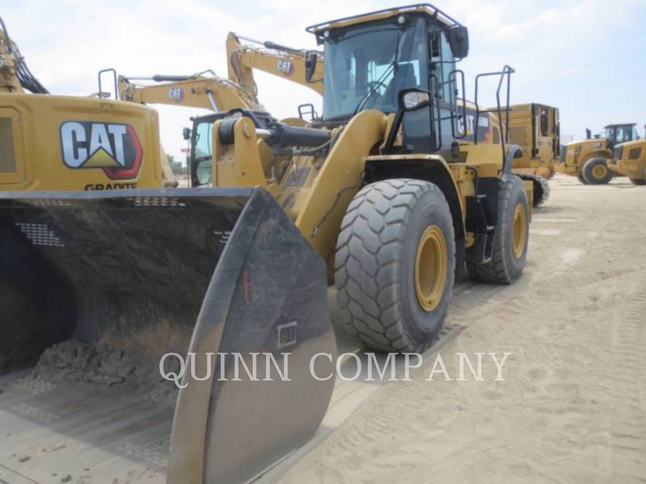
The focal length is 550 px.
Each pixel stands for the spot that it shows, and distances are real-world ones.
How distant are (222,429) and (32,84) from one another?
16.3 ft

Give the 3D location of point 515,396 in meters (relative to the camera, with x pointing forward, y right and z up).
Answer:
(3.13, 1.10, -0.89)

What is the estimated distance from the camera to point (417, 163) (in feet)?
13.8

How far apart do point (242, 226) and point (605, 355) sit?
289 cm

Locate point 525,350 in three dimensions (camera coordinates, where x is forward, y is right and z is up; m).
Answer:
(3.85, 1.42, -0.76)

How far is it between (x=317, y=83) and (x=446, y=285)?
10.9ft

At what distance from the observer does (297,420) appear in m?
2.46

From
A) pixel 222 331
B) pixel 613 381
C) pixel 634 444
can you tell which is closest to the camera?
pixel 222 331

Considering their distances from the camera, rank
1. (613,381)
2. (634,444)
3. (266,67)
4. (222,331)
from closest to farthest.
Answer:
(222,331), (634,444), (613,381), (266,67)

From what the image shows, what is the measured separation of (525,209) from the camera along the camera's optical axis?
6340 millimetres

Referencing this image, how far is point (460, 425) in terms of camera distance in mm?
2816

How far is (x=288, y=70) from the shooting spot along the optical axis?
10688 mm

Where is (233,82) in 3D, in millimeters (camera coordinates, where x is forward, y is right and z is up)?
(10461, -1712, 3050)

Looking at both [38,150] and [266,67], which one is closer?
[38,150]

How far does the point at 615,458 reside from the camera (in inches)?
97.5

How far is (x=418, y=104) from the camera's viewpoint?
4.68m

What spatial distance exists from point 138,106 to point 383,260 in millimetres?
2975

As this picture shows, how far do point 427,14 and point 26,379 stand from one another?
4180 millimetres

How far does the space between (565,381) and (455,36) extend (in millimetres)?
3081

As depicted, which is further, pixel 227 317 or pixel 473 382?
pixel 473 382

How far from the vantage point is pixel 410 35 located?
476 centimetres

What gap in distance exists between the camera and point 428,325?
379 cm

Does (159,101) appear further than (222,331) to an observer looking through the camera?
Yes
